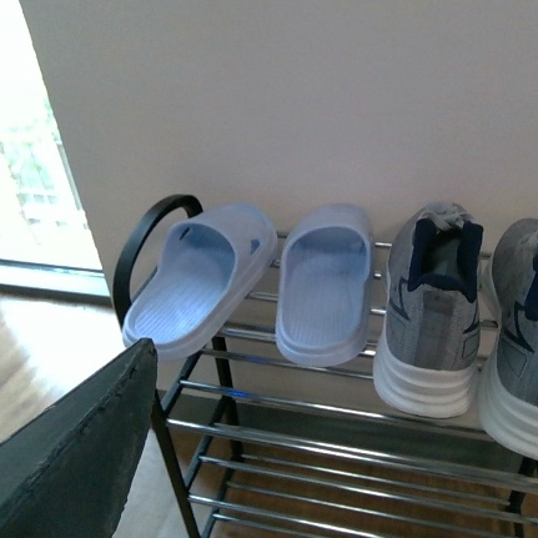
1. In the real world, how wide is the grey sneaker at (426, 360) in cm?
Around 7.1 cm across.
